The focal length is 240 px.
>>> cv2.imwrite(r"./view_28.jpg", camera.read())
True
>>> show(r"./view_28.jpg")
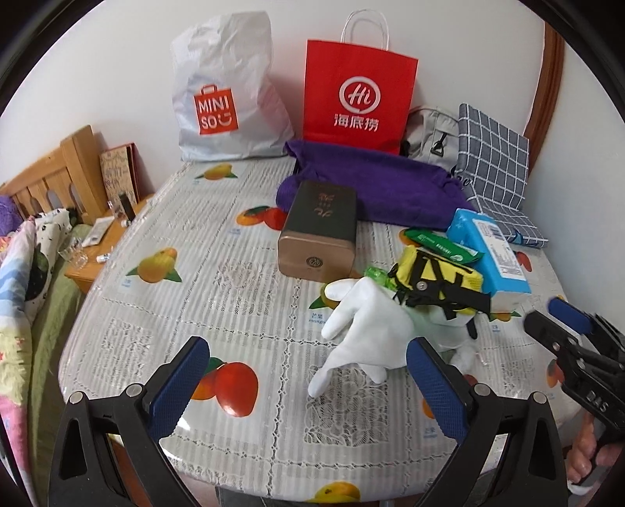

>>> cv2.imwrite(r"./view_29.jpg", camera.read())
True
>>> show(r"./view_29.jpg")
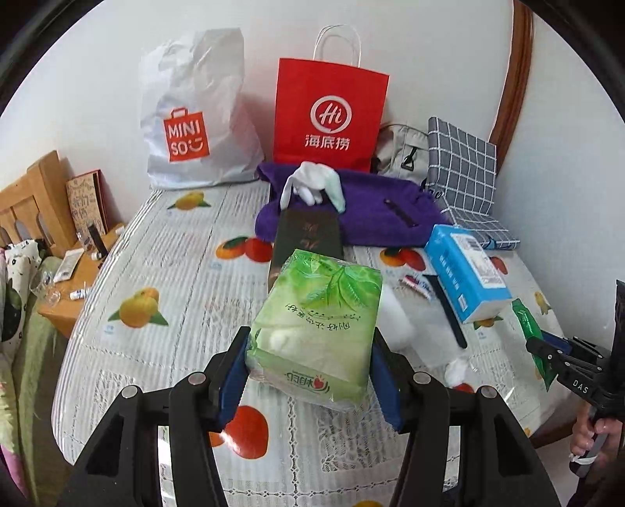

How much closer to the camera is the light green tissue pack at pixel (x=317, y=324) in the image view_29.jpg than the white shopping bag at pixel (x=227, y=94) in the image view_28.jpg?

21.9 centimetres

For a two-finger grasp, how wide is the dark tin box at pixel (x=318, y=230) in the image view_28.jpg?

7.6 centimetres

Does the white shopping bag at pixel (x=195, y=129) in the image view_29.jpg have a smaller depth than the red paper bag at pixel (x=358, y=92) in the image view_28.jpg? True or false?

true

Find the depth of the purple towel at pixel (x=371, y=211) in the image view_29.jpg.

44.6 centimetres

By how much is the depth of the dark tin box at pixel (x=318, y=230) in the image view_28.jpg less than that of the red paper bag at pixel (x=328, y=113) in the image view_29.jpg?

17.0 centimetres

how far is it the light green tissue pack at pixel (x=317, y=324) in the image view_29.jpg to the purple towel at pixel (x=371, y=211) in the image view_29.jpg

39.0 centimetres

